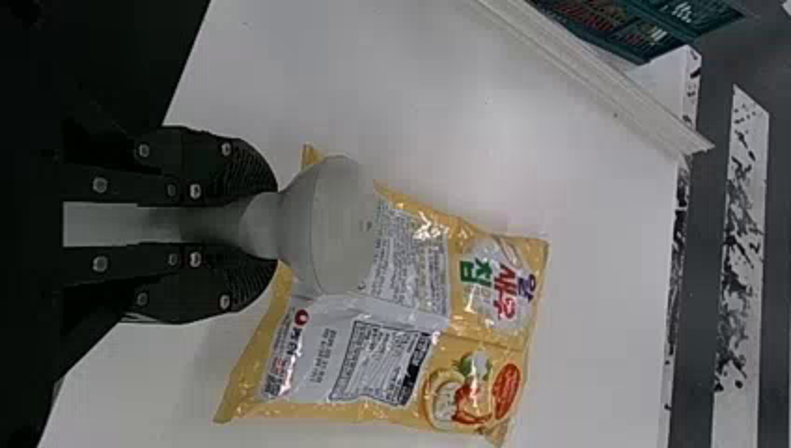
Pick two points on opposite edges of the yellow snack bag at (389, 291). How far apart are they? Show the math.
True span: about 17.0 cm
Endpoints: (366, 421), (406, 196)
Apparent span = sqrt((406 - 366)^2 + (421 - 196)^2) = 229 px
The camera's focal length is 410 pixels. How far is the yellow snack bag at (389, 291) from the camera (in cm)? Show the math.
Distance = focal length * true span / apparent span = 410 * 17.0 / 229 = 30.4 cm
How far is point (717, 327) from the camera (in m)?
1.94
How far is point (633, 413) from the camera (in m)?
0.47
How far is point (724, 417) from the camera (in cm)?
189.2
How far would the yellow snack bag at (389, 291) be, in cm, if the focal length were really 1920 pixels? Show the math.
Distance = focal length * true span / apparent span = 1920 * 17.0 / 229 = 142.5 cm
